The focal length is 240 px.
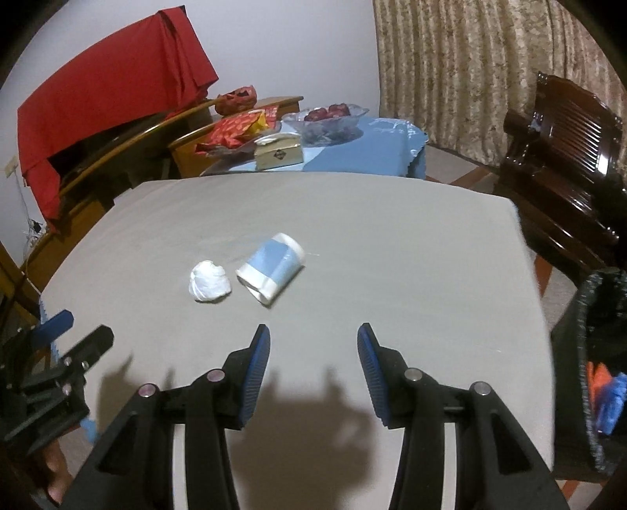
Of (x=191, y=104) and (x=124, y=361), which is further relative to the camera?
(x=191, y=104)

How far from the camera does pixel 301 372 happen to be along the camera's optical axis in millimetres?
221

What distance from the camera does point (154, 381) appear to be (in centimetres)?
22.3

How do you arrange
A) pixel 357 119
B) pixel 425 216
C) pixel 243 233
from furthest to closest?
pixel 357 119
pixel 243 233
pixel 425 216

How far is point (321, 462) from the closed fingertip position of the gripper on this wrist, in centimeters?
13.4

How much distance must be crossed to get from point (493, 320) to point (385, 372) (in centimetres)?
22.7

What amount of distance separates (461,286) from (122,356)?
18.56 inches

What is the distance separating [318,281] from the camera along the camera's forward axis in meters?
0.297

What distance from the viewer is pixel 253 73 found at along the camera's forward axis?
4.268 ft

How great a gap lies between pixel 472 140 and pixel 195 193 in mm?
2129

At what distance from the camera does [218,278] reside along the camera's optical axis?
0.284 m

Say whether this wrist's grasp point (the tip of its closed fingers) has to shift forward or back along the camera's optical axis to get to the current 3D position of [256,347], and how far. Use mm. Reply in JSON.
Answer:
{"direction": "back", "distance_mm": 32}

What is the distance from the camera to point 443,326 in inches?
8.93

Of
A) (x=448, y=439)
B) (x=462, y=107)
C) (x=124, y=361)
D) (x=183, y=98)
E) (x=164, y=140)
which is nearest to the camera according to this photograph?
(x=448, y=439)

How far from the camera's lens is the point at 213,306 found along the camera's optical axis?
294 mm

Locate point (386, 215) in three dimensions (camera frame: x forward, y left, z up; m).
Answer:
(0.367, -0.115, 0.084)

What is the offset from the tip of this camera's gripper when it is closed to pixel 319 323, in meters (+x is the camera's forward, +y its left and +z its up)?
(0.127, -0.005, -0.024)

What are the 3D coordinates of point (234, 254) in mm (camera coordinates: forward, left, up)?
(359, 123, 21)

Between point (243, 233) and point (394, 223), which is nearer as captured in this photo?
point (394, 223)

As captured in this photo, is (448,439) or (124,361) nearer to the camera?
(448,439)

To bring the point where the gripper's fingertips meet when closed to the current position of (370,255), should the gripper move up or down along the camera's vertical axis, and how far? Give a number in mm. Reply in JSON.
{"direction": "up", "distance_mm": 53}

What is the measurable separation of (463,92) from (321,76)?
4.007 feet

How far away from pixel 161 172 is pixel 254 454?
1.551 metres

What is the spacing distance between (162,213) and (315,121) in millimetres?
498

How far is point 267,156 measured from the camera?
54.0cm

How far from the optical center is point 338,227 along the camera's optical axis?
1.190 ft

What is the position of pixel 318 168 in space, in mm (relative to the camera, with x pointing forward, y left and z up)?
(523, -11, 227)
